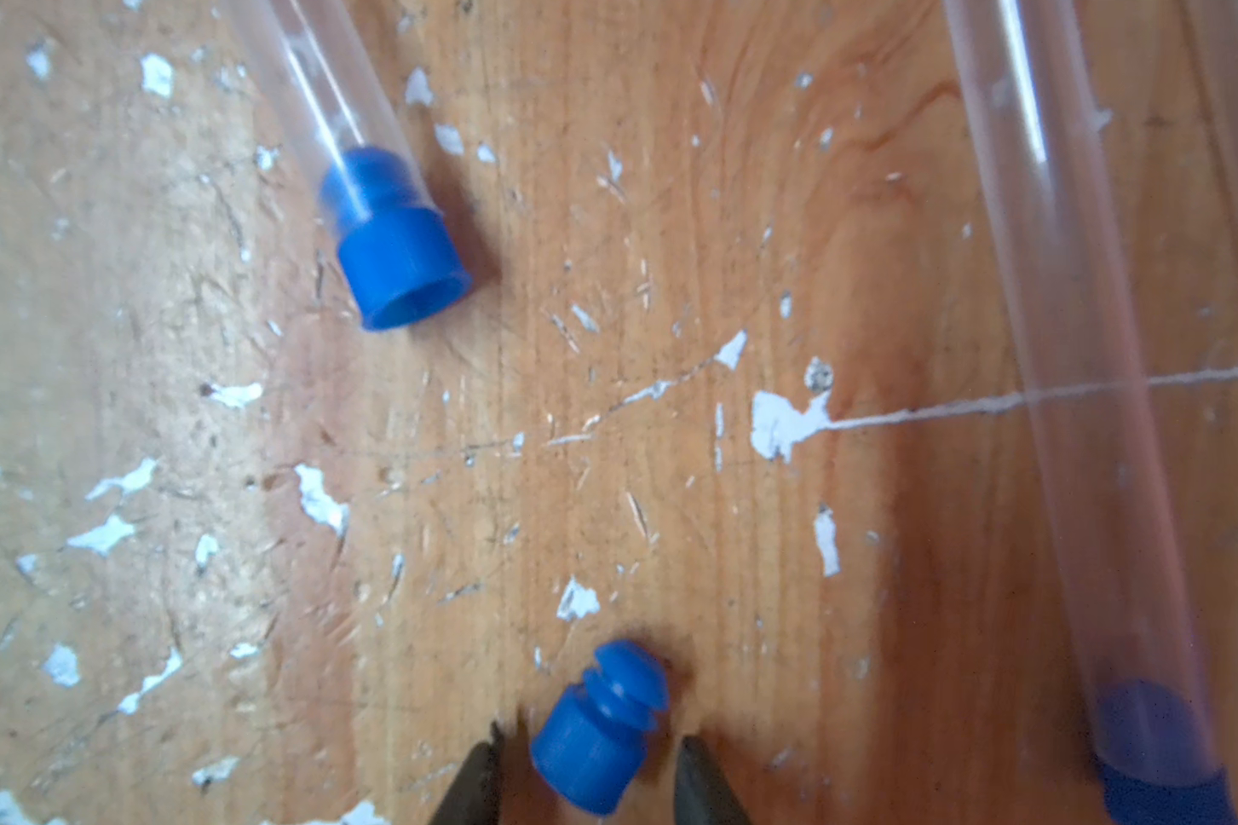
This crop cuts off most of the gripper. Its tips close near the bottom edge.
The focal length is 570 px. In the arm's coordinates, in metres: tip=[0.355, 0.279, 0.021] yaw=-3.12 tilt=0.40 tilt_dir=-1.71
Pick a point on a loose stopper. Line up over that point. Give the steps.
Loose stopper: at (598, 735)
Going straight down, the gripper lands at: (592, 771)
Offset right in the picture: about 0.000 m
Offset up in the picture: about 0.011 m
Picture right, in the arm's axes = (cos(yaw), sin(yaw)) = (cos(-3.12), sin(-3.12)) = (-1.000, -0.022)
Picture up, in the arm's axes = (-sin(yaw), cos(yaw)) = (0.022, -1.000)
Move = offset right * picture right + offset up * picture up = 0.000 * (-1.000, -0.022) + 0.011 * (0.022, -1.000) = (0.000, -0.011) m
Target = tip + move = (0.355, 0.279) + (0.000, -0.011) = (0.355, 0.268) m
Distance to move = sqrt(0.000^2 + (-0.011)^2) = 0.011 m
Lined up already (within 0.02 m)? 0.011 < 0.02, so yes
